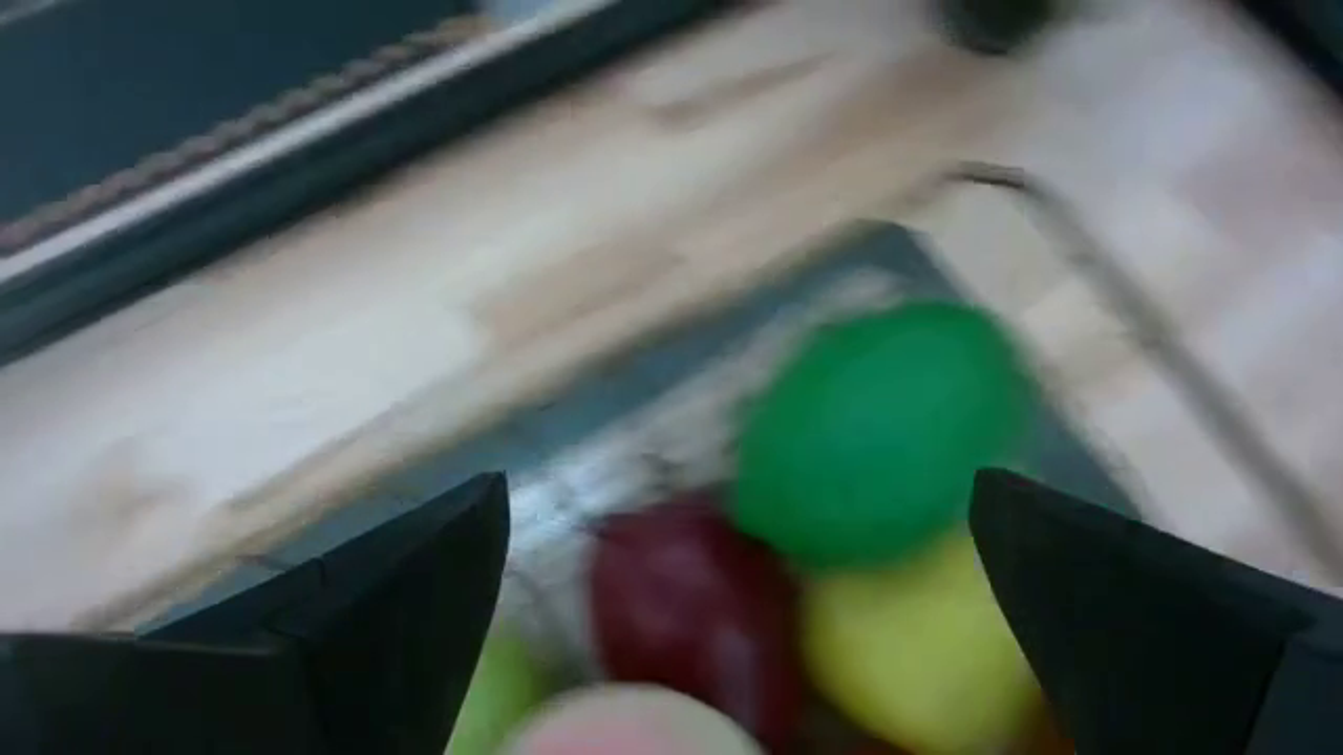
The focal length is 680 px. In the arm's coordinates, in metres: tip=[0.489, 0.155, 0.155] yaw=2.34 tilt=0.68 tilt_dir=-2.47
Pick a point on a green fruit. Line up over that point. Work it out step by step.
Green fruit: pixel (880, 428)
Going straight down, the gripper lands at: (688, 553)
Error right in the image ≈ 0.043 m
Error up in the image ≈ 0.026 m
Image right, in the arm's axes = (cos(yaw), sin(yaw)) = (cos(2.34), sin(2.34)) = (-0.696, 0.718)
Image up, in the arm's axes = (-sin(yaw), cos(yaw)) = (-0.718, -0.696)
Move = error right * image right + error up * image up = 0.043 * (-0.696, 0.718) + 0.026 * (-0.718, -0.696) = (-0.049, 0.013) m
New position = tip + move = (0.489, 0.155) + (-0.049, 0.013) = (0.440, 0.168) m
Distance to move = sqrt((-0.049)^2 + 0.013^2) = 0.051 m
Lined up before the move (within 0.02 m)? 0.051 >= 0.02, so no
